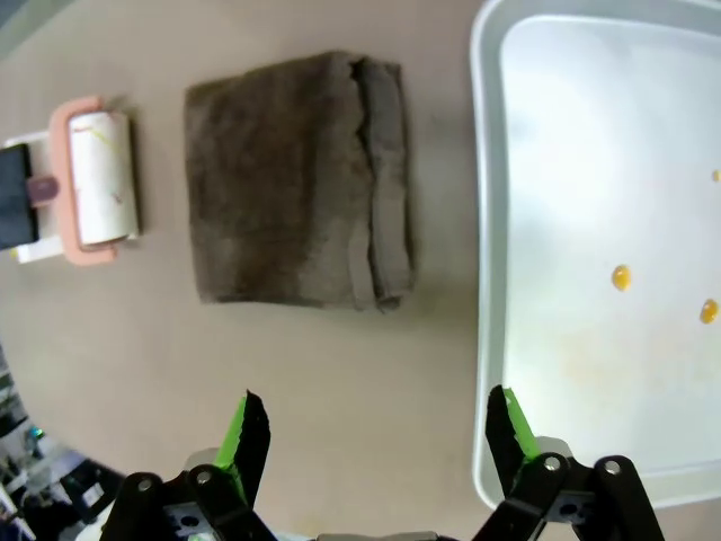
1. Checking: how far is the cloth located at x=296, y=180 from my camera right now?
26.0 cm
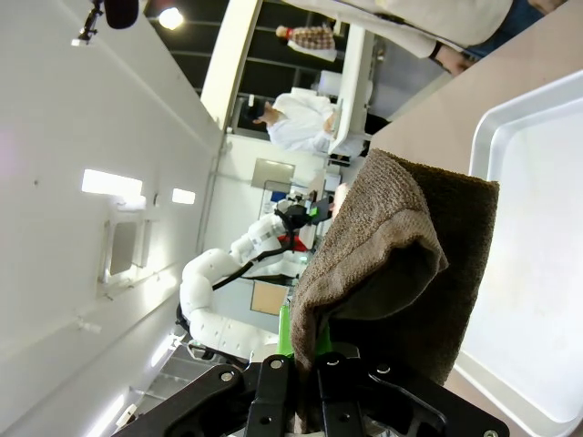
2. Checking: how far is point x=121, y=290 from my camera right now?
308.7 cm
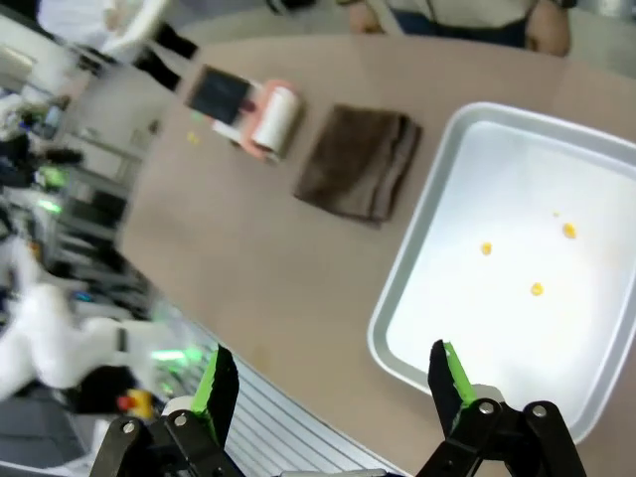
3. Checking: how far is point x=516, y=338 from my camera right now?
35.7 cm
